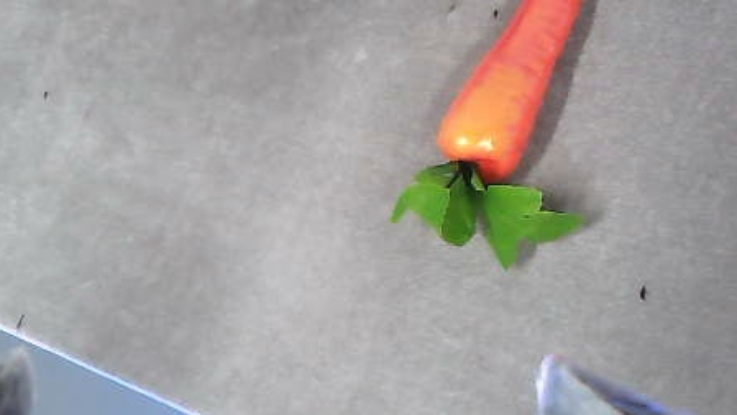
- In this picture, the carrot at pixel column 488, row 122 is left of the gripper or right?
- right
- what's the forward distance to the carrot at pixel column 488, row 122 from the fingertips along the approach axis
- 222mm
